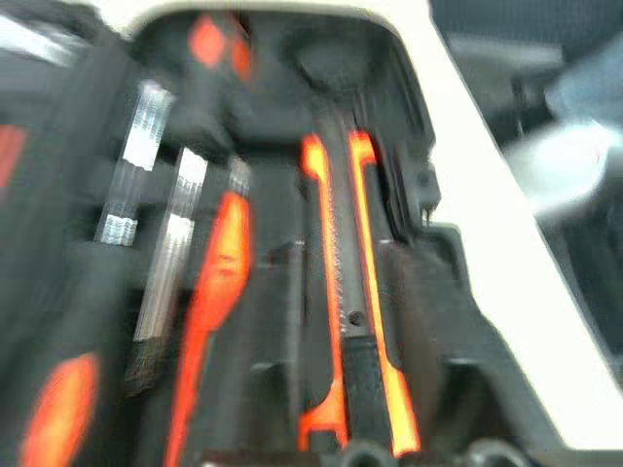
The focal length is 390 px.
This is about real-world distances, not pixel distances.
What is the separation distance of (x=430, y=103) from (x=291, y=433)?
0.605 feet

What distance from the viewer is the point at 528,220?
0.165m

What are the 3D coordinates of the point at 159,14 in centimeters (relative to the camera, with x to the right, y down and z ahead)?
(-8.1, -11.8, 20.0)

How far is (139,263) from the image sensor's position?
5.03 inches

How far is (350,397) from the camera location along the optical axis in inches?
3.53

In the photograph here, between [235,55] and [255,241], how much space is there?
107mm

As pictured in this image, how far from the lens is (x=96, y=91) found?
16.1cm

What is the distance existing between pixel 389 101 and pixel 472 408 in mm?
140

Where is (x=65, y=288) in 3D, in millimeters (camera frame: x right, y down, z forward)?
(-77, 16, 118)

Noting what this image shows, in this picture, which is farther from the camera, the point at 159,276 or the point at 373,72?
the point at 373,72

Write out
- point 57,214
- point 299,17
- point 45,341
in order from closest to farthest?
point 45,341, point 57,214, point 299,17

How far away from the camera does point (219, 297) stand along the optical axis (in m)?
0.119

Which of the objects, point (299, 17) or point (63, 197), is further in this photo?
point (299, 17)

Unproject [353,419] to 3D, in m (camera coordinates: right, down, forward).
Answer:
(0.009, 0.042, 0.086)

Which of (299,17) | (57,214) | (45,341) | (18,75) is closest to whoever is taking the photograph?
(45,341)

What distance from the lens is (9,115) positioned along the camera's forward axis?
157 millimetres

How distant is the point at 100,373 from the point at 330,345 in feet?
0.210

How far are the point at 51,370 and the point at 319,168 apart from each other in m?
0.108

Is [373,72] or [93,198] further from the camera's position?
[373,72]

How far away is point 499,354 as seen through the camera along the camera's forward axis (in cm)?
6.2

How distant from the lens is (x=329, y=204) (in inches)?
5.60

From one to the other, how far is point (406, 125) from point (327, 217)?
58 millimetres

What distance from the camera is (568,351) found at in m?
0.135
